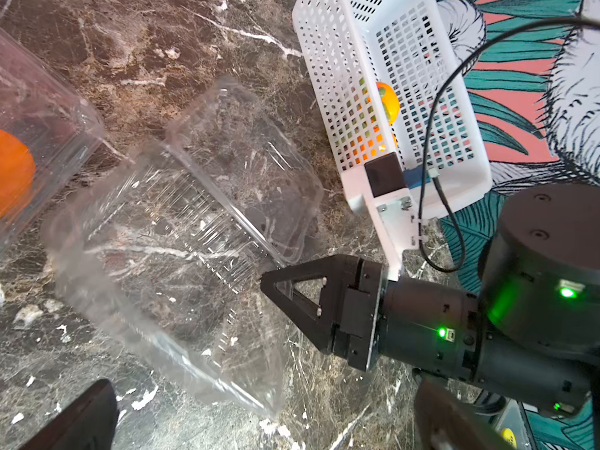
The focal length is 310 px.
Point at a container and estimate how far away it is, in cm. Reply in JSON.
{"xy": [162, 242], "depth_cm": 27.2}
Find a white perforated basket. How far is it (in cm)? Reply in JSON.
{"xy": [366, 16], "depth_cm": 52.2}
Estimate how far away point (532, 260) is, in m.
0.123
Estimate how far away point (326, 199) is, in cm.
40.6
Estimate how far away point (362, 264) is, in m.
0.211
